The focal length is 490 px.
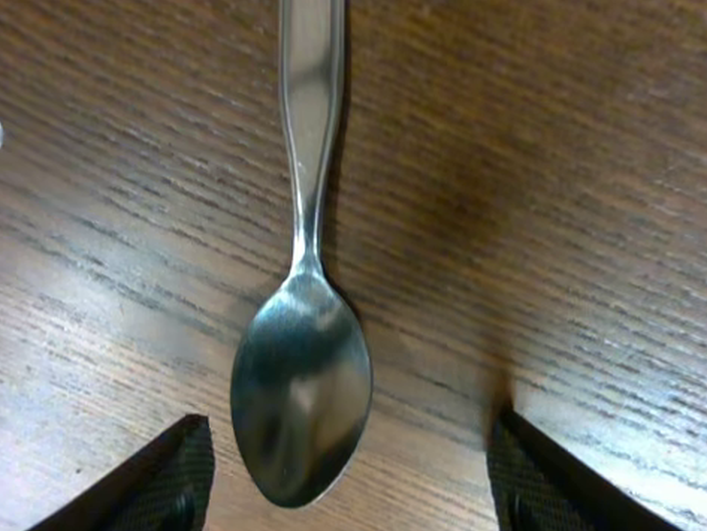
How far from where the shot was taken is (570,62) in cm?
6.9

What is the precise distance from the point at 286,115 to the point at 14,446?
11.7cm

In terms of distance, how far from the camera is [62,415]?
0.389 feet

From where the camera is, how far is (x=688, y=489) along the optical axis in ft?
0.306

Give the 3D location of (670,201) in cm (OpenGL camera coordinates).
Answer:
(4.9, 1.0, -7.4)

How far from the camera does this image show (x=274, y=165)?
0.276ft

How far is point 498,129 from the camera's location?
0.246ft

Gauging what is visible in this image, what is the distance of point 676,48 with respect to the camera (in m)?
0.066

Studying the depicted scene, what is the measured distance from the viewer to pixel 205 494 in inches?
3.61

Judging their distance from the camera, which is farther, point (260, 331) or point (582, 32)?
point (260, 331)

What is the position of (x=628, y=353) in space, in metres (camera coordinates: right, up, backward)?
(0.049, -0.016, -0.085)

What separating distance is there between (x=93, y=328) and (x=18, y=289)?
0.061 ft

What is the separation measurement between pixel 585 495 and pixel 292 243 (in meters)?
0.060

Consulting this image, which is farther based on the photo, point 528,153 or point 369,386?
point 369,386

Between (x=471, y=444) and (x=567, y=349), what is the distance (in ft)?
0.094

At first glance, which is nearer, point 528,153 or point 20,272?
point 528,153

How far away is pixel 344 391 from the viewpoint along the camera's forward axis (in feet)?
0.303

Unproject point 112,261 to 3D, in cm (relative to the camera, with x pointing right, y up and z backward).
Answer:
(-4.9, 0.1, -9.8)

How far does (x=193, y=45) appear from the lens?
0.079 metres

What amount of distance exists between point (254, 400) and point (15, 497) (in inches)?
3.77
